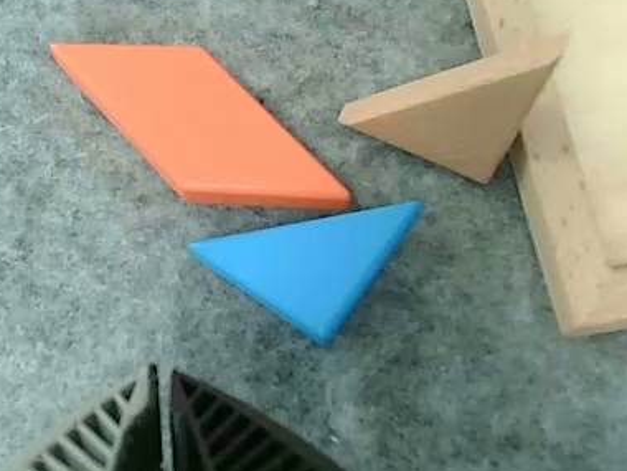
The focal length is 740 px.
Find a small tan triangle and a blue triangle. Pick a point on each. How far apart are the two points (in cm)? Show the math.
Small tan triangle: at (457, 119), depth ~ 14.2 cm
Blue triangle: at (307, 270), depth ~ 14.7 cm
Gap in the image plane ~ 4.0 cm
Depth gap = 14.7 - 14.2 = 0.5 cm
Straight-line distance = sqrt(gap in the image plane**2 + depth gap**2) = sqrt(4.0**2 + 0.5**2) = 4.0 cm
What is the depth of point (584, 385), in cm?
14.6
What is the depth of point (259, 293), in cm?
14.7
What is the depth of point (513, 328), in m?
0.150
